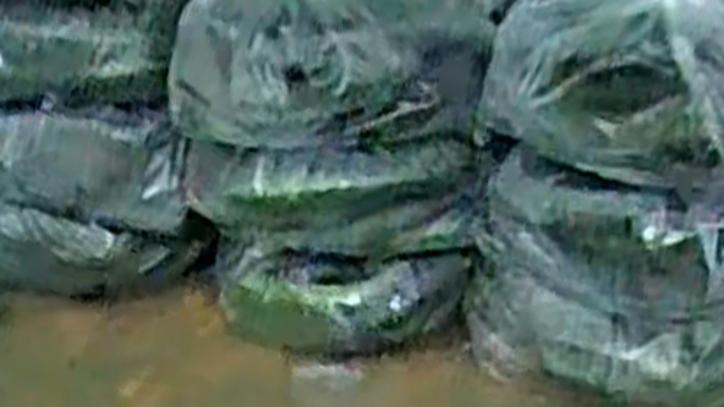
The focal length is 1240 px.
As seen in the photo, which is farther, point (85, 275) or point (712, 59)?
point (85, 275)

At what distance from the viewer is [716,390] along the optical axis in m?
1.405

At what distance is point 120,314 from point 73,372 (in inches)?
3.89

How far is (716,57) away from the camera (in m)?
1.250

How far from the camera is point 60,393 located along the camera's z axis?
1.581 m

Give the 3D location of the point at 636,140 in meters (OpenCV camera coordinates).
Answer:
(0.277, -0.064, 1.294)

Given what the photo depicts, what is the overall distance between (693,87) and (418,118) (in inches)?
11.87

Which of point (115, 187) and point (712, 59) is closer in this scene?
point (712, 59)

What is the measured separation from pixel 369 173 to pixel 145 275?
1.153 feet

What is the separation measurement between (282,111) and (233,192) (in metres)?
0.134

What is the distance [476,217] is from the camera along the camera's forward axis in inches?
56.15

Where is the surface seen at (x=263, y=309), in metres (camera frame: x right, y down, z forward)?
(-0.121, 0.130, 1.521)

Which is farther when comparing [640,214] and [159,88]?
[159,88]

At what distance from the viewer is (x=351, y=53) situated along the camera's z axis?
4.343ft

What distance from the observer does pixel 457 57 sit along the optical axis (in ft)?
4.667

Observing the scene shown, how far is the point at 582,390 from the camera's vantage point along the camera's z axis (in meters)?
1.391

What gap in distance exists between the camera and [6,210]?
161.9 centimetres

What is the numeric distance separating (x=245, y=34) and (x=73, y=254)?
438 millimetres

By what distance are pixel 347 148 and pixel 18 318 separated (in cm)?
50.4

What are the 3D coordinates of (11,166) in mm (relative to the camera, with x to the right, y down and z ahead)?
(-461, -49, 1605)

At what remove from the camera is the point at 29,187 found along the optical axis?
5.276 feet

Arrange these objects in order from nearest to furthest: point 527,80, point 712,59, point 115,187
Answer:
1. point 712,59
2. point 527,80
3. point 115,187

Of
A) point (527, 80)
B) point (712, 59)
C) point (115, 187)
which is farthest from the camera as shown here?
point (115, 187)
